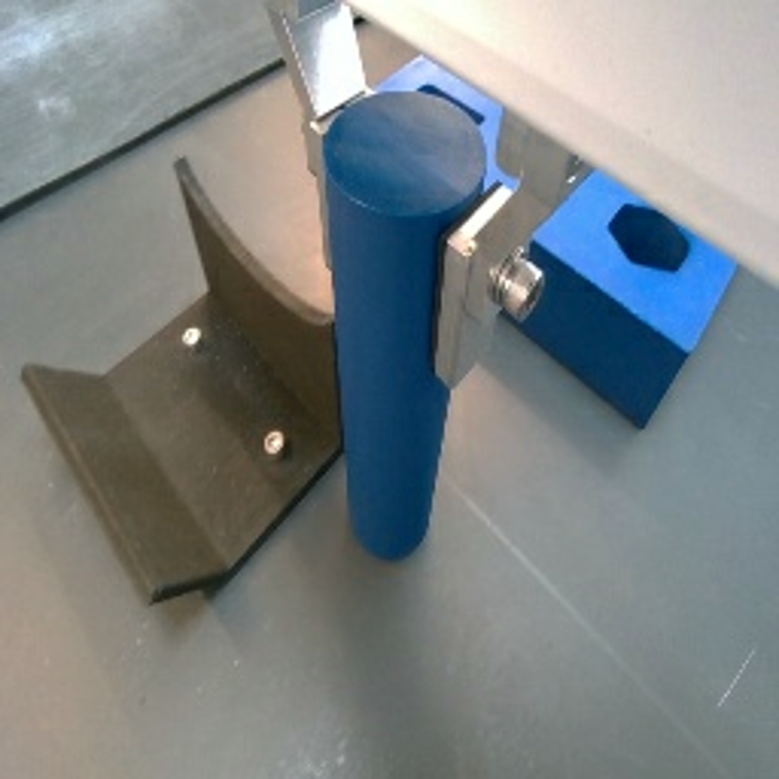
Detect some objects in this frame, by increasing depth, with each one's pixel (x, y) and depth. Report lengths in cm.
- blue block: [622, 327]; 23.9 cm
- black plastic bracket: [199, 442]; 24.4 cm

